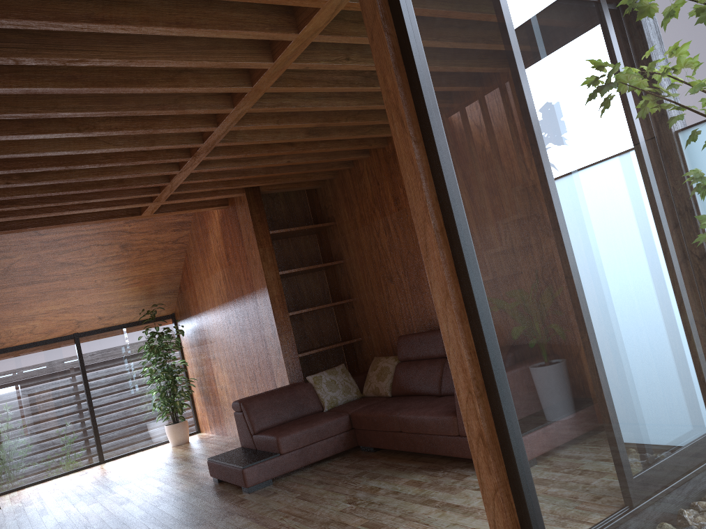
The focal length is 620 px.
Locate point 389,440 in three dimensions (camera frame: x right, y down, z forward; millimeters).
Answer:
(255, 1226, 4286)

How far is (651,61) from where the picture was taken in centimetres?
154

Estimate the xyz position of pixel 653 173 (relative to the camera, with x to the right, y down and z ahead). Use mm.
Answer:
(771, -235, 1578)

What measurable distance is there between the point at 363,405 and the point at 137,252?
339 cm

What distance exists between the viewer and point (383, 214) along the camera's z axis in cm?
527

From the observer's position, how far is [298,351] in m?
5.96

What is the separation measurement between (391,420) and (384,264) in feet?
5.19

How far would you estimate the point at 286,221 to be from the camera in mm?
6161

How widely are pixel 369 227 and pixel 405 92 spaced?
3.23 metres

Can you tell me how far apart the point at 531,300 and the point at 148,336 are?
6136mm

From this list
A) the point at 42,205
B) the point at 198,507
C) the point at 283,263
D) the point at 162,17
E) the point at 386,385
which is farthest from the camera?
the point at 283,263

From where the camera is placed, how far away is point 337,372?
5273 millimetres

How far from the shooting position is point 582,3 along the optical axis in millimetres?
1672

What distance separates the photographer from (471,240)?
2176 millimetres

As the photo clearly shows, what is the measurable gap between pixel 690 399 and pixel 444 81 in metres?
1.27

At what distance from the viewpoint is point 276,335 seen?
5462 millimetres

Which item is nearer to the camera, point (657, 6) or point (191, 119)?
point (657, 6)

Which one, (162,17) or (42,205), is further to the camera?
(42,205)

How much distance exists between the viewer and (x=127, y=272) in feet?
22.9

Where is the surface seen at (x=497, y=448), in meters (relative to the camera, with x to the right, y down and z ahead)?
(0.51, 0.65, 2.17)

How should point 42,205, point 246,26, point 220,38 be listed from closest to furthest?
point 246,26
point 220,38
point 42,205

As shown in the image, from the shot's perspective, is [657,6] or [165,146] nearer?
[657,6]

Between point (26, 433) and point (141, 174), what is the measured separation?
4.27m
